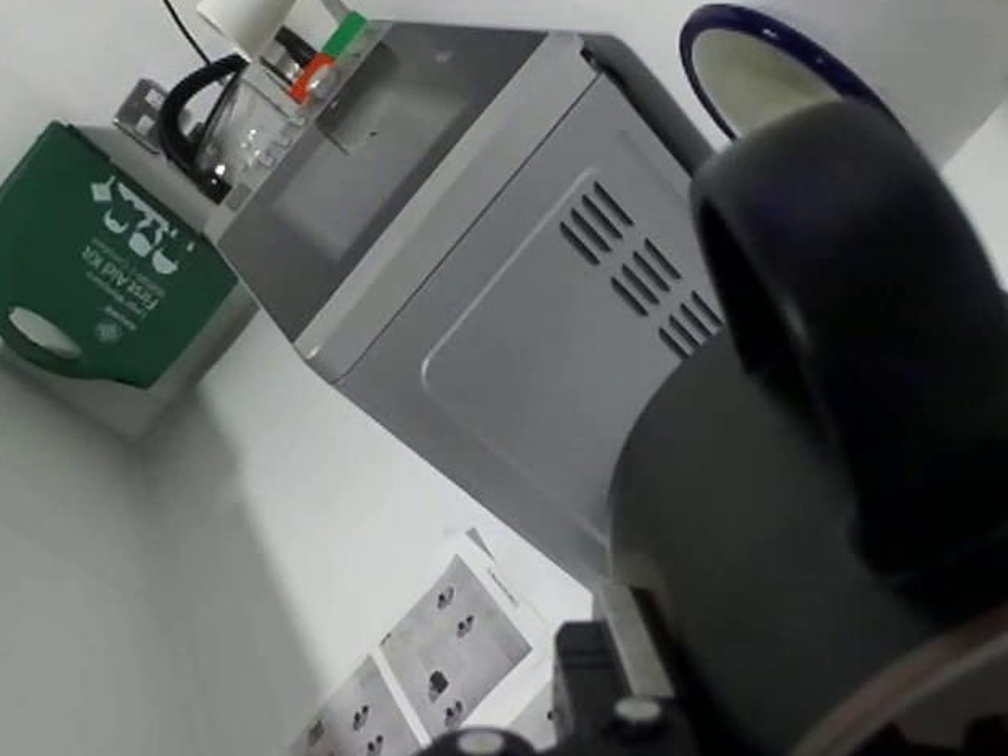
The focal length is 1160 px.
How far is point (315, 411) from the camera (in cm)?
118.2
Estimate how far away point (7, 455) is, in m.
1.174
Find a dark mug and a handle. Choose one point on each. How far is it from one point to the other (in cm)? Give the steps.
Dark mug: pixel (942, 533), depth ≈ 11.8 cm
Handle: pixel (835, 236), depth ≈ 11.4 cm
Gap in the image plane ≈ 3.2 cm
Depth gap = 11.8 - 11.4 = 0.4 cm
Straight-line distance = √(gap in the image plane² + depth gap²) = √(3.2² + 0.4²) = 3.2 cm
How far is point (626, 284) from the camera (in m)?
0.632
